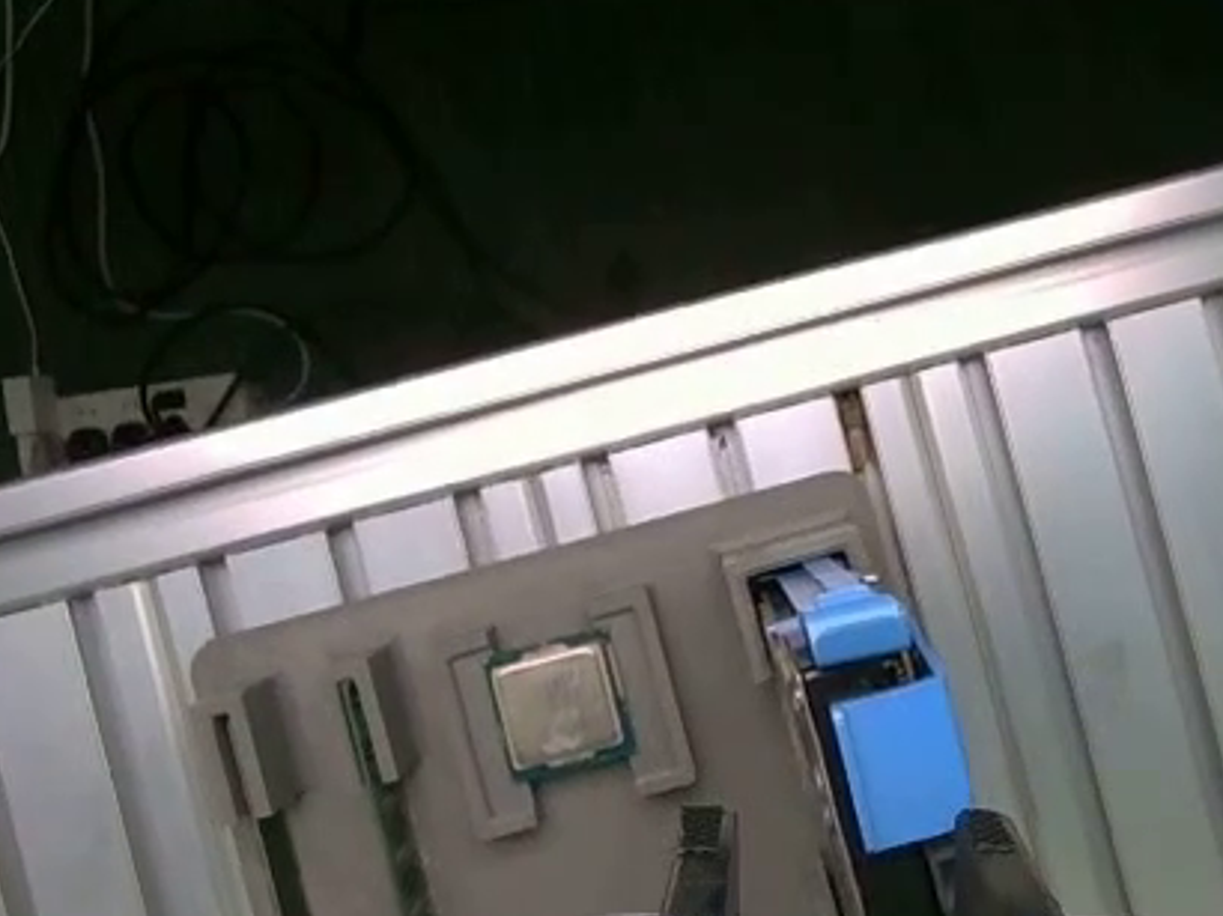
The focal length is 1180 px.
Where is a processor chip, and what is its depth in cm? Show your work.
Location: (562, 717)
Opposite edges: (545, 649), (573, 765)
Size in the image = √((573 − 545)² + (765 − 649)²) = 119 px
True size ≈ 3.4 cm
Distance = focal length × true size / size in the image = 1180 × 3.4 / 119 = 33.7 cm
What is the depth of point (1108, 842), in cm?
36.5
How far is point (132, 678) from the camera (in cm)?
35.1
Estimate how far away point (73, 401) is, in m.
1.145
